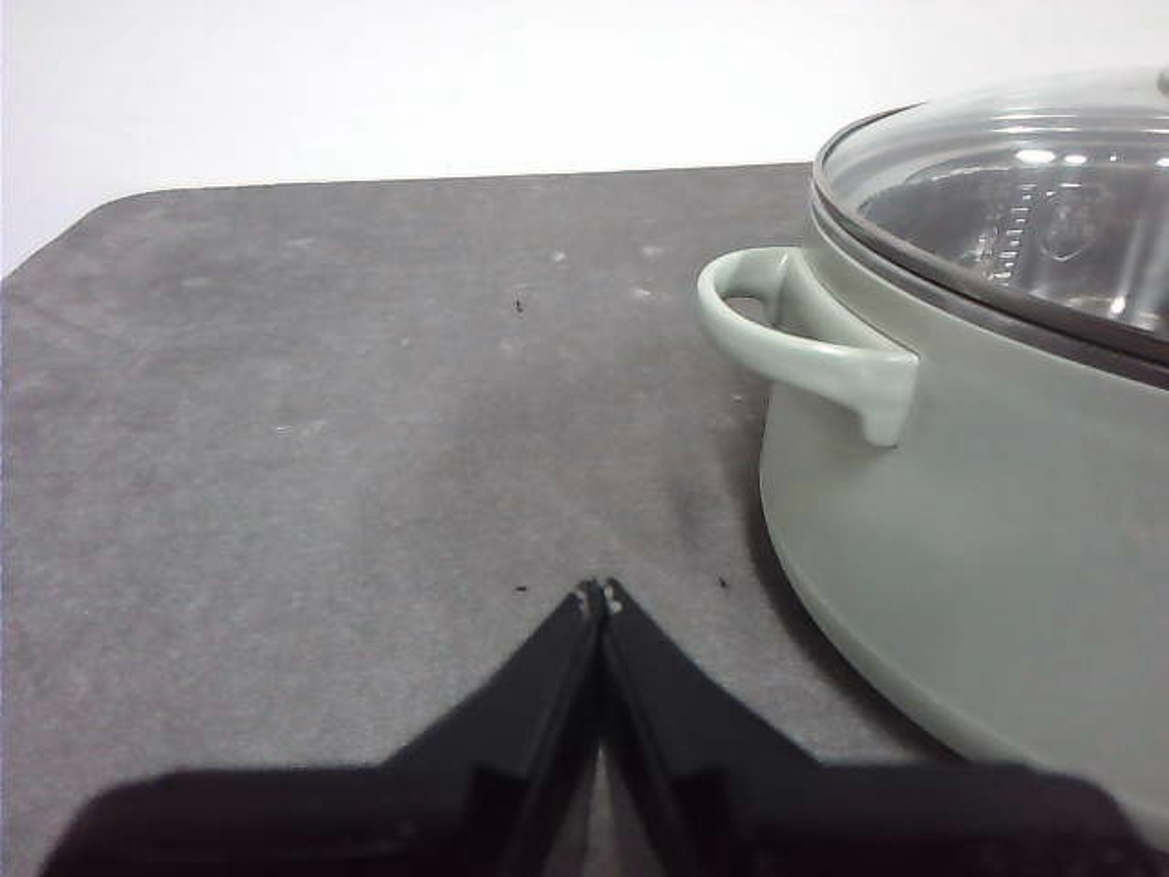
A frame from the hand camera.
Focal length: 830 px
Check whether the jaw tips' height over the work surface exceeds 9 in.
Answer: Nope.
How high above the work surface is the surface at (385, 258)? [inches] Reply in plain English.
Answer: Its height is 0.0 in.
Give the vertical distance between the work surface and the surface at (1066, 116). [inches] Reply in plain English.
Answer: It's 5.5 in up.
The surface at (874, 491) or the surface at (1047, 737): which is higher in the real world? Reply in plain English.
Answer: It's the surface at (874, 491).
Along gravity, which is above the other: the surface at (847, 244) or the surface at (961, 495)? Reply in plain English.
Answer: It's the surface at (847, 244).
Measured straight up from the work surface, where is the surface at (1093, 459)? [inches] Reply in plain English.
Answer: It's 4.6 in up.
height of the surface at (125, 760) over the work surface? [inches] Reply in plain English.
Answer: It's 0.0 in up.
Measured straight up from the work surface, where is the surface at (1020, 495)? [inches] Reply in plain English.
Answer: Its height is 4.0 in.
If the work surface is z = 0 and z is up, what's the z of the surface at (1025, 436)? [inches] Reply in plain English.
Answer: Its height is 4.6 in.
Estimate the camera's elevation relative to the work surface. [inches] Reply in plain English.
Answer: It's 8.5 in up.
